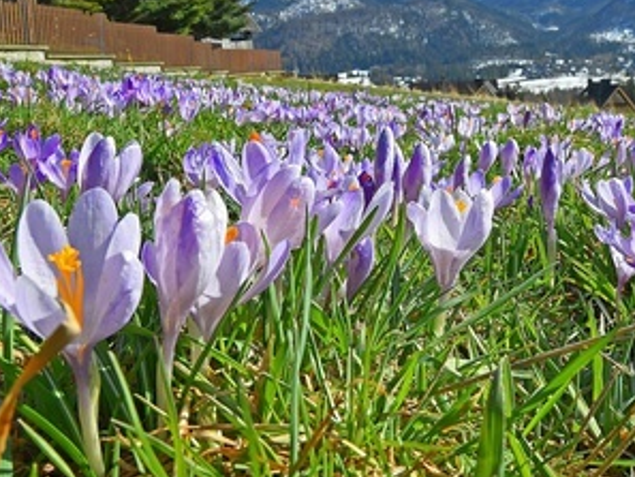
How far does the purple crocus flower located at x=71, y=285 lie from the point of view of this shot (cm)? 39.4
